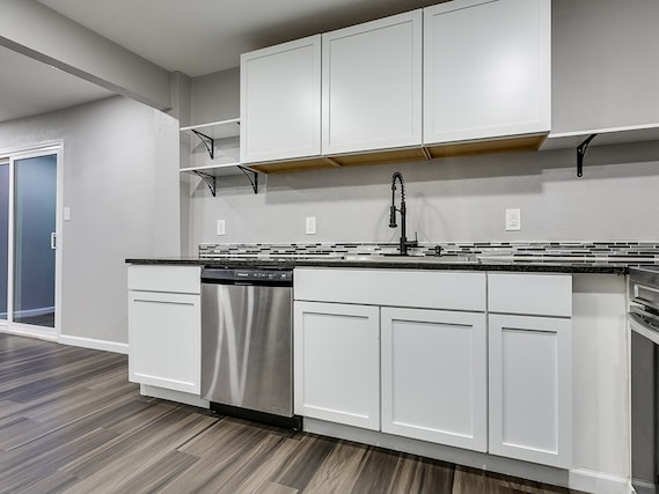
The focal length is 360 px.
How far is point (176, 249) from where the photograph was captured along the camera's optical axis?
111 inches

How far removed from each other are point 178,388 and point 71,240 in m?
2.40

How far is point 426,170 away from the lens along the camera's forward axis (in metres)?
2.16

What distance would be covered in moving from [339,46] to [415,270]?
1.35m

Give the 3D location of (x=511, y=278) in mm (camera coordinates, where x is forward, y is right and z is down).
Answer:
(1397, 716, 123)

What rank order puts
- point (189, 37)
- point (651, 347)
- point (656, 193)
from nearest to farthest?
1. point (651, 347)
2. point (656, 193)
3. point (189, 37)

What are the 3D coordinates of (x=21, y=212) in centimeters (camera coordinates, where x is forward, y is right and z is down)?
(416, -342, -38)

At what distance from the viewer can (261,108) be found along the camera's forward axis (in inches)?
88.5

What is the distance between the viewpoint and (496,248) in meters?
1.99

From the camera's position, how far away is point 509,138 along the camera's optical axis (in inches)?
68.0

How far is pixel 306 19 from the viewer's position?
2.15m

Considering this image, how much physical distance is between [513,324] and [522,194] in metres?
0.88

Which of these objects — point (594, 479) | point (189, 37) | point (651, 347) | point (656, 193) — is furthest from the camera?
point (189, 37)

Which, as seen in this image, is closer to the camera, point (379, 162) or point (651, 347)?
point (651, 347)

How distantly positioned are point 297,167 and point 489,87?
1.23 metres

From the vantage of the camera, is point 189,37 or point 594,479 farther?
point 189,37

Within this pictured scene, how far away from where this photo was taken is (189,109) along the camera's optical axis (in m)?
2.89

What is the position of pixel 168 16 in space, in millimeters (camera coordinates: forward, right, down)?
(2171, -945, -1358)

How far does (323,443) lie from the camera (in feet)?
5.75

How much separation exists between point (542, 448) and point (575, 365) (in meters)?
0.34

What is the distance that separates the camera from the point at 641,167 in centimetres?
173

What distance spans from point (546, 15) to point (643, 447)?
1.80 meters

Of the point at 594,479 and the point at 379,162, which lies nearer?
the point at 594,479
